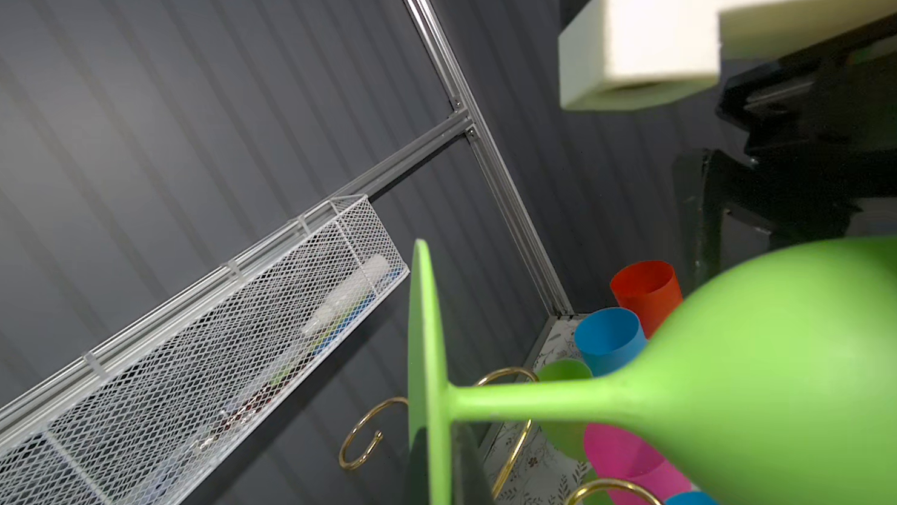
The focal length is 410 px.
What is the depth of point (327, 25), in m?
0.639
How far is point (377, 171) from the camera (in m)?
0.631
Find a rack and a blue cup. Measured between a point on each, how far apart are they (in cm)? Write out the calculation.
Rack: pixel (59, 502), depth ≈ 29.0 cm
Blue cup: pixel (607, 336), depth ≈ 54.4 cm
Difference in the image plane ≈ 49.8 cm
Depth difference = 54.4 − 29.0 = 25.4 cm
Straight-line distance = √(difference in the image plane² + depth difference²) = √(49.8² + 25.4²) = 55.9 cm
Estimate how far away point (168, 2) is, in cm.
48.2
